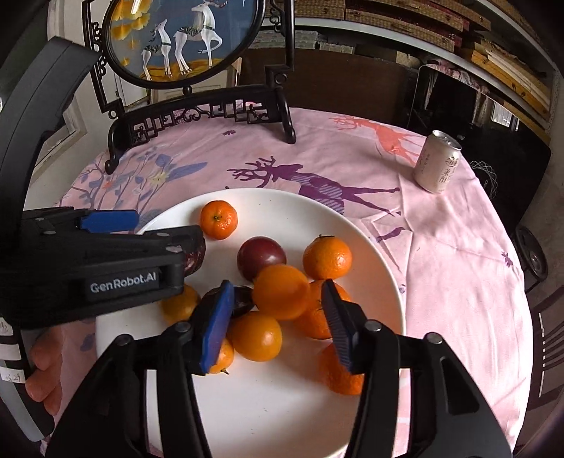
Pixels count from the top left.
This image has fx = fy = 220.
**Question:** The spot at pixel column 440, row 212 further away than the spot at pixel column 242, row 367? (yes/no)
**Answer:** Yes

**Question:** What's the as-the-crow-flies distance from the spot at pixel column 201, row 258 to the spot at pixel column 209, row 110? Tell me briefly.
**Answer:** About 33.3 centimetres.

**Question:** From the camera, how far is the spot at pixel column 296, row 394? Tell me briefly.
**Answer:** Looks like 12.7 centimetres.

